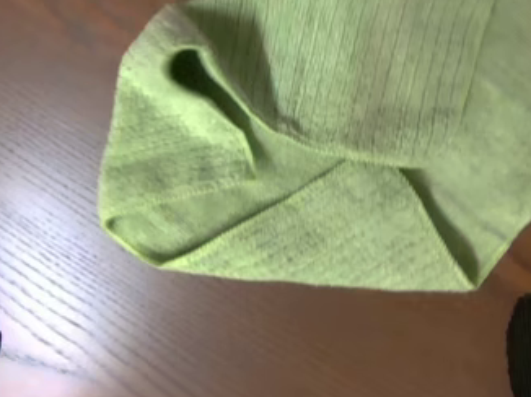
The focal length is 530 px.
**Question:** Is the cloth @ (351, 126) leftward or rightward of the gripper?
**Answer:** right

**Question:** Along the approach vector, what's the offset from the TCP to the cloth (centimetres)? Number only.
**Answer:** 21.3

